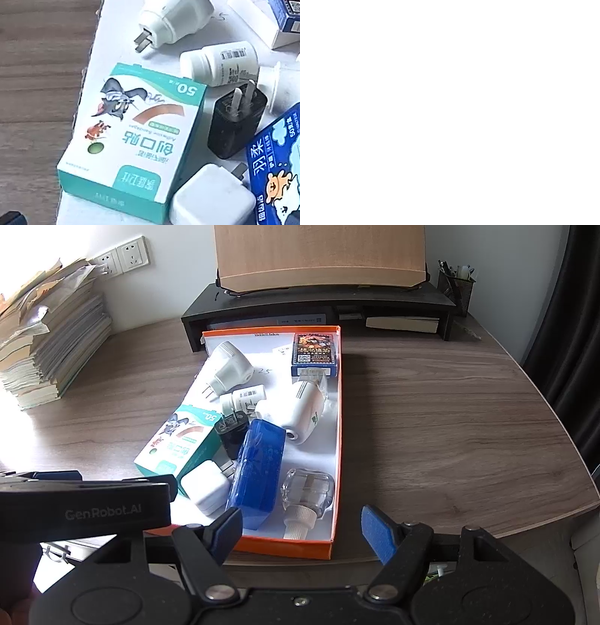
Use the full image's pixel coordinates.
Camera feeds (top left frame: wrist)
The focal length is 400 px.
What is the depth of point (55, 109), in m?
0.31
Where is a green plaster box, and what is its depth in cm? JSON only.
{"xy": [131, 141], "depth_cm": 25.1}
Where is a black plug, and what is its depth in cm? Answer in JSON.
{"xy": [234, 120], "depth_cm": 25.4}
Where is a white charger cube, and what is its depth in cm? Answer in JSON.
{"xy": [212, 213], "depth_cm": 22.6}
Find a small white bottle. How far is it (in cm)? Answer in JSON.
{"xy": [219, 63], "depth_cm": 30.0}
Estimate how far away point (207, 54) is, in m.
0.30
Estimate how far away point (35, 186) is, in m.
0.27
